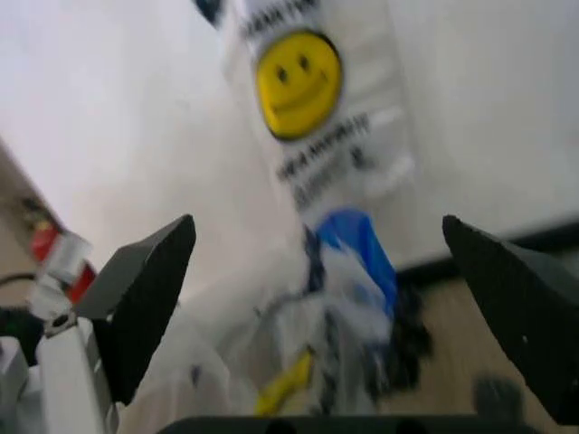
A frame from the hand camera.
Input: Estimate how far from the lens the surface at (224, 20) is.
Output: 0.488 meters
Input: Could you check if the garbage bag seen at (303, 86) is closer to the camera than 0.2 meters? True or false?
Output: False
